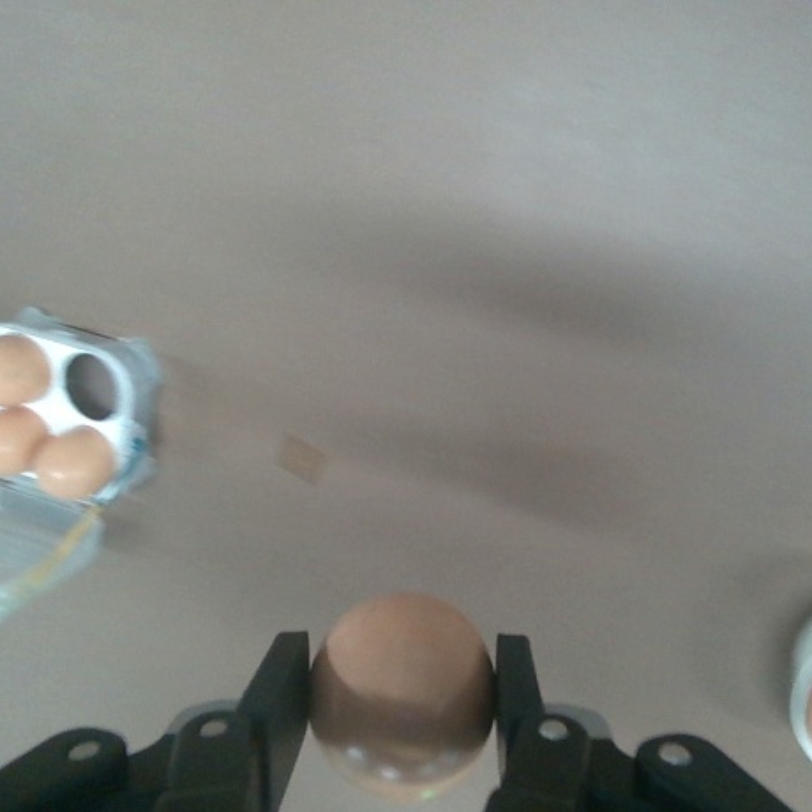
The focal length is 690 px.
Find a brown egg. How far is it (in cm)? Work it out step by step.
Location: (401, 701)
Edges: (402, 593), (402, 800)
Size in the image = 800 − 593 = 207 px
Physical size ≈ 4.3 cm
Distance = focal length × physical size ÷ size in the image = 690 × 4.3 ÷ 207 = 14.3 cm
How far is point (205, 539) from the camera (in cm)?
45.3
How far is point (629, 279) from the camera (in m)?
0.350
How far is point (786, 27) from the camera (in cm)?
30.4
